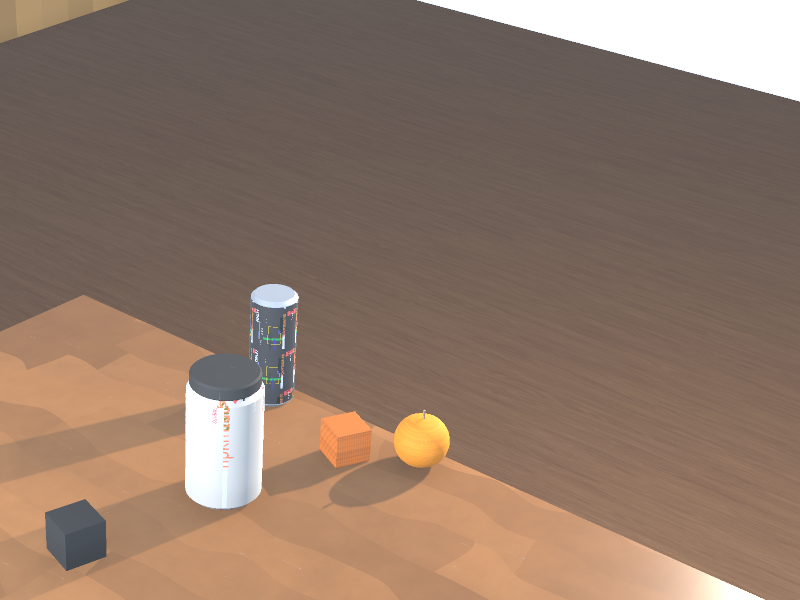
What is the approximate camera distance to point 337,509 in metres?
1.501

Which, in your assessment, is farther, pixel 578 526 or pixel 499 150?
pixel 499 150

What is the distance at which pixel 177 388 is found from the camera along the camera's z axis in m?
1.692

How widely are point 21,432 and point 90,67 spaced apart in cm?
411.4

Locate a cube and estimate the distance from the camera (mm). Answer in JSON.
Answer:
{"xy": [345, 439], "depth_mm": 1555}

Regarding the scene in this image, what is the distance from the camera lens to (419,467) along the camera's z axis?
1570 mm

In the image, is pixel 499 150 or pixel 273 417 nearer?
pixel 273 417

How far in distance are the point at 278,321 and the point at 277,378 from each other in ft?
0.240

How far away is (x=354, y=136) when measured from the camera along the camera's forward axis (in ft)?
16.579

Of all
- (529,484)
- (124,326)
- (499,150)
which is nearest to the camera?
(124,326)

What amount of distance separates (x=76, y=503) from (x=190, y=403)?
0.145 metres

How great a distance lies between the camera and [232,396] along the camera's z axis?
4.671 ft

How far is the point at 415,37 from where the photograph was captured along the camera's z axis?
6.145 m

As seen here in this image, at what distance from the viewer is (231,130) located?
501.9 cm

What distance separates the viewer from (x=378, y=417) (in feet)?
11.226

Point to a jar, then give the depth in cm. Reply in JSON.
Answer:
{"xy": [224, 431], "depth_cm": 143.6}

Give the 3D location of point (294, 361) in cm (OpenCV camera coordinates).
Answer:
(-12.0, 7.0, 166.3)

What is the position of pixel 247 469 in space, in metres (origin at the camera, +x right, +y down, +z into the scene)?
(-0.153, 0.170, 1.469)

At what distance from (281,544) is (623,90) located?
4.513m
